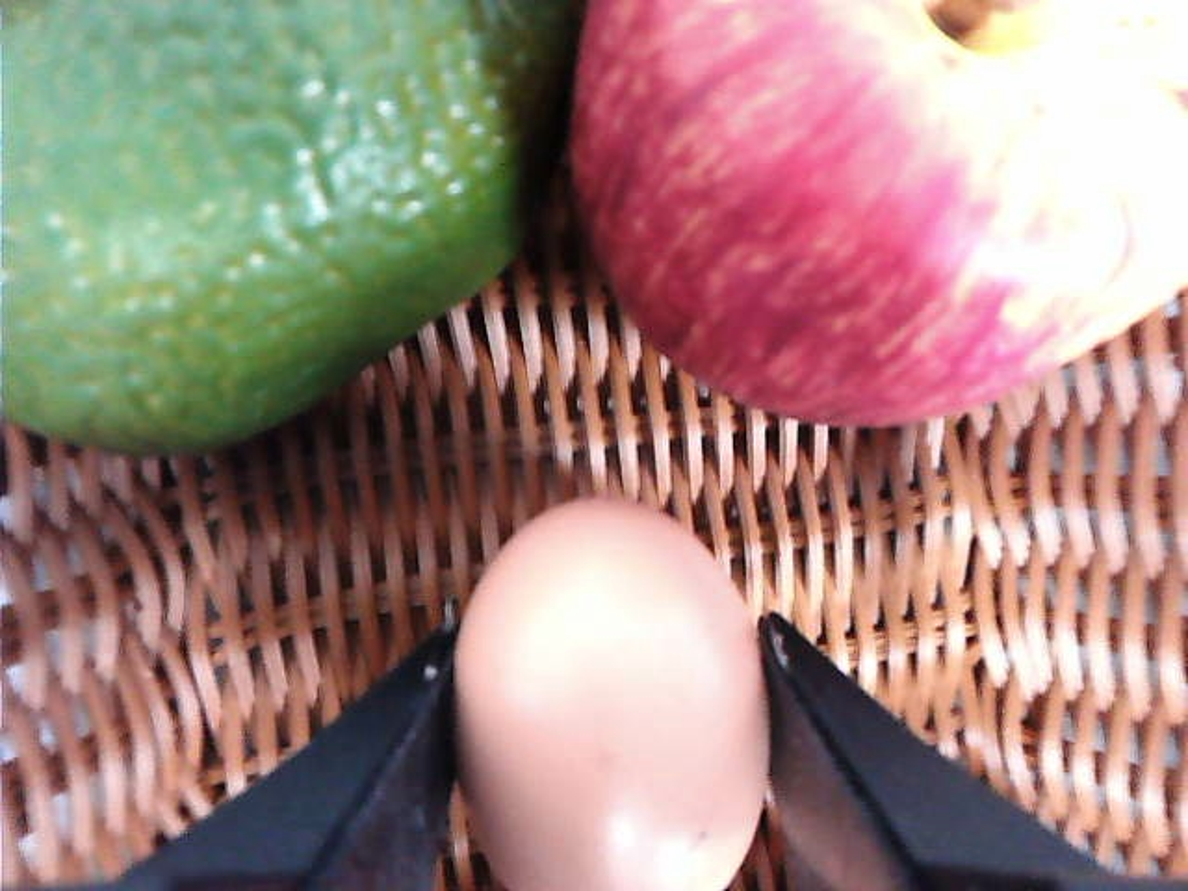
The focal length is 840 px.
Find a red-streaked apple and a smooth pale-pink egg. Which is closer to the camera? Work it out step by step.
Red-streaked apple: at (867, 221), depth ≈ 6.6 cm
Smooth pale-pink egg: at (613, 704), depth ≈ 10.0 cm
Compare the depths: 6.6 < 10.0
Closer to the camera: red-streaked apple
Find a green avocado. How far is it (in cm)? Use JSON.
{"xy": [257, 186], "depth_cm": 7.8}
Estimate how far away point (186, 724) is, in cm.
13.0
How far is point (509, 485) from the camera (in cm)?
13.4
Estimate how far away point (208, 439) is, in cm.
10.0
